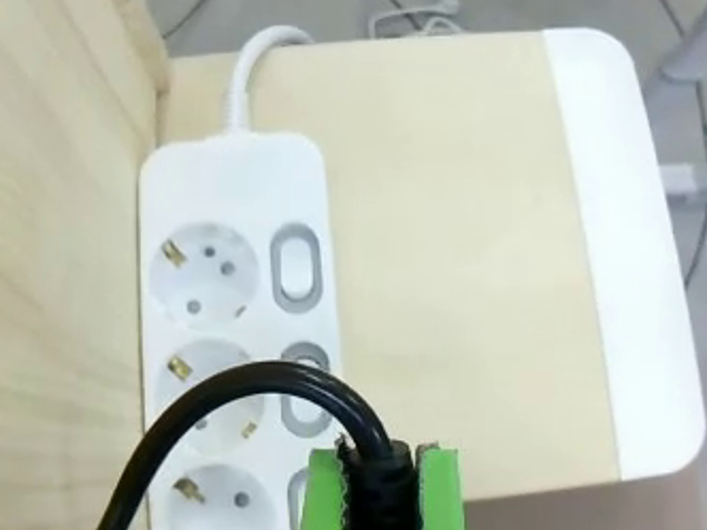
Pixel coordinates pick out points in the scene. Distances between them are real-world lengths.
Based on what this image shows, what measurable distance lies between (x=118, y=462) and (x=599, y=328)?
0.623 feet

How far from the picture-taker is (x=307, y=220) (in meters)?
0.270

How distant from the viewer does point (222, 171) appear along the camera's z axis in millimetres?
274

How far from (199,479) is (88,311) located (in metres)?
0.079

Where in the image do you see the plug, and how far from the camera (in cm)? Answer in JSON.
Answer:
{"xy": [371, 452], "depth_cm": 13.2}

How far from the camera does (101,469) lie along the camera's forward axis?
20.3cm

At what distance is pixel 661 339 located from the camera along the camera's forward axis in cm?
29.6

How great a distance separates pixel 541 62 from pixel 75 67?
206 mm

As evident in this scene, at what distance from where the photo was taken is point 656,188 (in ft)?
1.027

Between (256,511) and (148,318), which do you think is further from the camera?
(148,318)

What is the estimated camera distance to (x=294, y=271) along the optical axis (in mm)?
266

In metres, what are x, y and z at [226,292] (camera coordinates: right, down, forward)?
(-0.045, 0.010, 0.269)

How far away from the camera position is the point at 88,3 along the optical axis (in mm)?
223

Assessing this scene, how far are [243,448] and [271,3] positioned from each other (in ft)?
4.304

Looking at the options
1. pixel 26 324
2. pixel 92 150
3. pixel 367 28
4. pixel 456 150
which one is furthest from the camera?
pixel 367 28

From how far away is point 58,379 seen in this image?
17.8 cm

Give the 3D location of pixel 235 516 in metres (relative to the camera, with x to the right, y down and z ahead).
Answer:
(-0.040, 0.084, 0.247)

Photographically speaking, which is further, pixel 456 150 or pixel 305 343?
pixel 456 150
